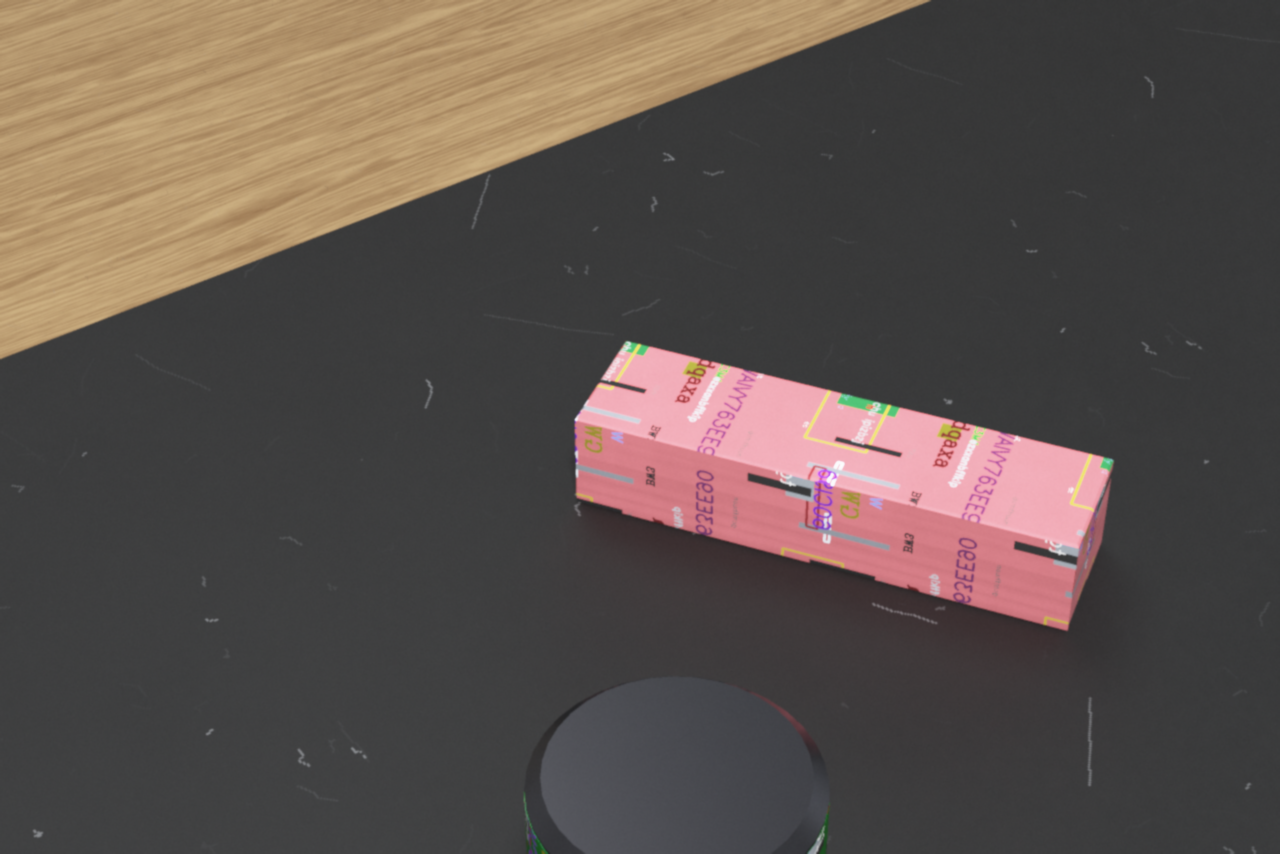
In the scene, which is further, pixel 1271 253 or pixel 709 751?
pixel 1271 253

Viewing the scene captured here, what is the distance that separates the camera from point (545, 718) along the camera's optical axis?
789mm

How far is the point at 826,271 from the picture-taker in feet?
3.16

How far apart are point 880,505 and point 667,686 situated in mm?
185

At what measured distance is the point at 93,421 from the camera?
89.8cm

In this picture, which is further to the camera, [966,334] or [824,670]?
[966,334]

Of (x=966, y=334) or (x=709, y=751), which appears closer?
(x=709, y=751)

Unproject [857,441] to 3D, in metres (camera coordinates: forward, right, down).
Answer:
(0.832, 0.070, 0.005)

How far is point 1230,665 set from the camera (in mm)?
806

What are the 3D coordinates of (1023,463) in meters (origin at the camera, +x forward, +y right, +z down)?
(0.823, 0.122, 0.012)

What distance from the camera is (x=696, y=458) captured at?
0.83 meters

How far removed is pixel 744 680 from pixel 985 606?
83mm

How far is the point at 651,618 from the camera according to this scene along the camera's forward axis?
823 mm

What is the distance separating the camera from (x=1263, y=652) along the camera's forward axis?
2.658ft

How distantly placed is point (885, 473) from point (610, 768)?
8.76 inches

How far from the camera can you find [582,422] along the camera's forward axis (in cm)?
84.1

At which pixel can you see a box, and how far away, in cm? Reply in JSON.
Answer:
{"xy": [844, 483], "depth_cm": 81.6}

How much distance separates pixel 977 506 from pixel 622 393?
12.4 cm
